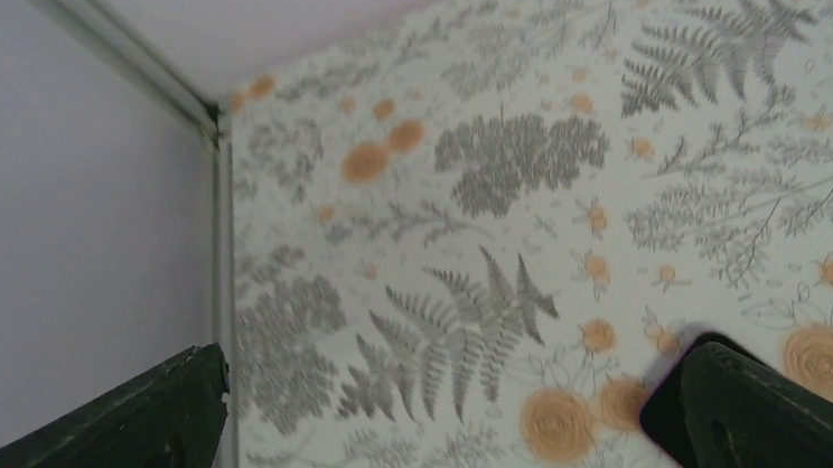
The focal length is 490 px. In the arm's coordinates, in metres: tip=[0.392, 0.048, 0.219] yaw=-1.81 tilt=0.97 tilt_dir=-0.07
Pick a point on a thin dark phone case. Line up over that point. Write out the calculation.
Thin dark phone case: pixel (661, 412)
Spot straight below the gripper: (547, 436)
Error right in the image: about 0.061 m
Error up in the image: about 0.010 m
Image right, in the arm's axes = (cos(yaw), sin(yaw)) = (cos(-1.81), sin(-1.81)) = (-0.237, -0.972)
Image up, in the arm's axes = (-sin(yaw), cos(yaw)) = (0.972, -0.237)
Move = error right * image right + error up * image up = 0.061 * (-0.237, -0.972) + 0.010 * (0.972, -0.237) = (-0.005, -0.062) m
New position = tip + move = (0.392, 0.048) + (-0.005, -0.062) = (0.387, -0.014) m
Distance to move = sqrt((-0.005)^2 + (-0.062)^2) = 0.062 m
Lined up before moving (within 0.02 m)? 0.062 >= 0.02, so no
